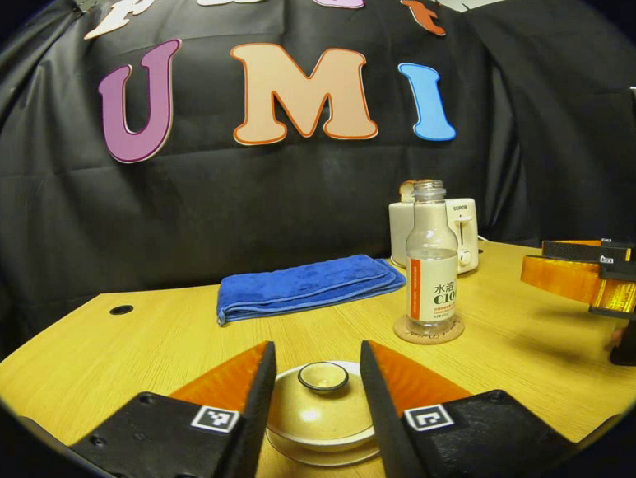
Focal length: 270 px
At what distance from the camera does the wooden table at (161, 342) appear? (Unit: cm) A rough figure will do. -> About 28 cm
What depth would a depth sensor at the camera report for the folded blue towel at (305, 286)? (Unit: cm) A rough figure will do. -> About 45 cm
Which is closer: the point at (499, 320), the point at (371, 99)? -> The point at (499, 320)
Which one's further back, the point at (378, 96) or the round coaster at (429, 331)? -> The point at (378, 96)
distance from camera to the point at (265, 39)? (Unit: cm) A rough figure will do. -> About 47 cm
